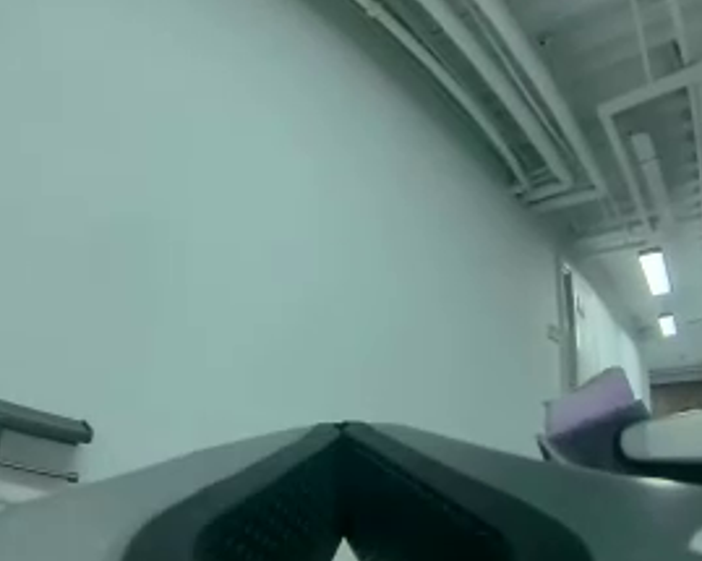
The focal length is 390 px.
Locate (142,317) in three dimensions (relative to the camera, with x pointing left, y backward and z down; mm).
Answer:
(405, -716, 79)

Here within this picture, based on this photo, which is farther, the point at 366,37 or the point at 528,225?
the point at 528,225

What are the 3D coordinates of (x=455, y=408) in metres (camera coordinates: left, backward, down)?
(-0.403, -1.497, 0.500)

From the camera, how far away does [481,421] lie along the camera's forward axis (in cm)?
163.3

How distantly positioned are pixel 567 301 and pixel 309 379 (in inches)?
96.25

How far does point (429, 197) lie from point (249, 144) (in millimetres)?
846

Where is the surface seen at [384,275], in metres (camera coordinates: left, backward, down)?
(-0.111, -1.280, -0.016)

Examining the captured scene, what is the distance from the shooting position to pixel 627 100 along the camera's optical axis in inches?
63.05

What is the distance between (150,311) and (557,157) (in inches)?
85.14

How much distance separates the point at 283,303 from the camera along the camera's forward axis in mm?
973

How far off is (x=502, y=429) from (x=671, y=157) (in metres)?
2.247

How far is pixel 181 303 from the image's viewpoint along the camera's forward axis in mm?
778

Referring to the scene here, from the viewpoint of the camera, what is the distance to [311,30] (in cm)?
119.0

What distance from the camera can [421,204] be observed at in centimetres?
150.9

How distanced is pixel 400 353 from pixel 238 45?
1065mm

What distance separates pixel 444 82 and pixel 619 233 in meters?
2.265

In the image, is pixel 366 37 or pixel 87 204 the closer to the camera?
pixel 87 204

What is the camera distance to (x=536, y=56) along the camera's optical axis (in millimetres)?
1435

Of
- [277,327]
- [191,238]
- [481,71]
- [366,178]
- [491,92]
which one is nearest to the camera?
[191,238]

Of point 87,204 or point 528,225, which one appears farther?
point 528,225

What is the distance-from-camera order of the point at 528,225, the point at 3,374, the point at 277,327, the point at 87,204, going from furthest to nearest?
the point at 528,225
the point at 277,327
the point at 87,204
the point at 3,374

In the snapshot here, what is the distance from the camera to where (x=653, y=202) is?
240.4 centimetres

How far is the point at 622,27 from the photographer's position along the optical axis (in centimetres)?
150.5
